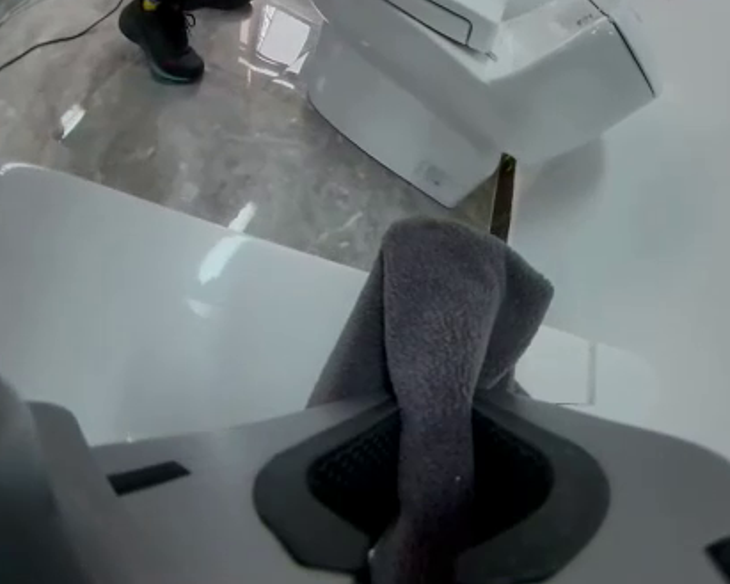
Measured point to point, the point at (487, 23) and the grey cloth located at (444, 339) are 50.9 cm apart.
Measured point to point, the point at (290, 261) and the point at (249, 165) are 61.3 cm apart.
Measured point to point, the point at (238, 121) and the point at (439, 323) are 74.9 cm apart.
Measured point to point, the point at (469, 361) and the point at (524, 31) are 71.2 cm apart.
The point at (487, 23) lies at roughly 27.8 cm from the camera.
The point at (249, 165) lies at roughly 59.6 cm from the camera.
